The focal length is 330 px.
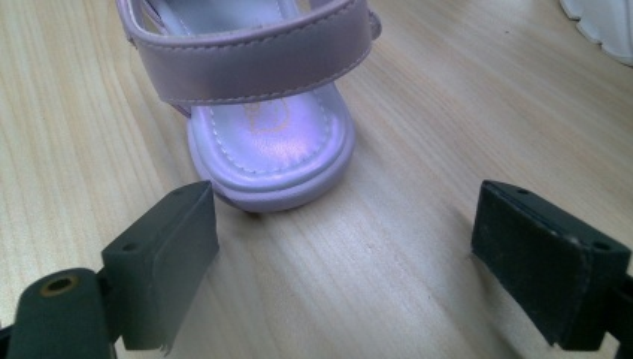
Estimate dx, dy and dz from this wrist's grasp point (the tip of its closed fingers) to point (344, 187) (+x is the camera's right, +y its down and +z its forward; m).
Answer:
(0.001, -0.004, 0.001)

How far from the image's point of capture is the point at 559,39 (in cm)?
14.7

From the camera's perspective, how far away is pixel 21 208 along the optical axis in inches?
4.33

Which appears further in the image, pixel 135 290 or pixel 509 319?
pixel 509 319

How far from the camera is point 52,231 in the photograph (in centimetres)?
10.6

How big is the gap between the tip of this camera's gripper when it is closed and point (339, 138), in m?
0.021

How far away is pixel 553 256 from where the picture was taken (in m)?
0.061

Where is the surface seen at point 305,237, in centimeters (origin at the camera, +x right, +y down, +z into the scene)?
(-0.3, 1.9, 10.5)

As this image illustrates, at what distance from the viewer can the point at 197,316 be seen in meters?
0.094

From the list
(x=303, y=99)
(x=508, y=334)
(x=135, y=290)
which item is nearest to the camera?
(x=135, y=290)

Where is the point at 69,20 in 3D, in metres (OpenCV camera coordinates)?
(-0.121, -0.078, 0.158)

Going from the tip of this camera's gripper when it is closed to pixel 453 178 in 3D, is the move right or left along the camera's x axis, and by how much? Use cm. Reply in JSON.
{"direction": "right", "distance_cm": 3.9}

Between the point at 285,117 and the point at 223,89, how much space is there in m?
0.039

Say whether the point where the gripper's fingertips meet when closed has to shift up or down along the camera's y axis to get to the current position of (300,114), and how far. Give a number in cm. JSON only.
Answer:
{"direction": "up", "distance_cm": 2.9}

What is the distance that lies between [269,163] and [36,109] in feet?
0.344

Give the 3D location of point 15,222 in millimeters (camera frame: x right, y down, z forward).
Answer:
(-100, 14, 108)

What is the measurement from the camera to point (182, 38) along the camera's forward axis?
0.228 feet

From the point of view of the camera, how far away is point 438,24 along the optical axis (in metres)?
0.153

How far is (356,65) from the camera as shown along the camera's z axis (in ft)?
0.261

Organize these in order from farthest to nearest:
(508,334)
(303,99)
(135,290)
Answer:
(303,99) > (508,334) > (135,290)

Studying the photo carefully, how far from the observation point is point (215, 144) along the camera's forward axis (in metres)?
0.106

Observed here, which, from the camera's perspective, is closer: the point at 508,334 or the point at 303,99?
the point at 508,334

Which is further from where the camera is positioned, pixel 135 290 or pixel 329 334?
pixel 329 334

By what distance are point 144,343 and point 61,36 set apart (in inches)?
6.25

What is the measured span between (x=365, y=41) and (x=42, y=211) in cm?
11.8

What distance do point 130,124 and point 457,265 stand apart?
5.07 inches

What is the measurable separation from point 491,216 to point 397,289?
0.035m
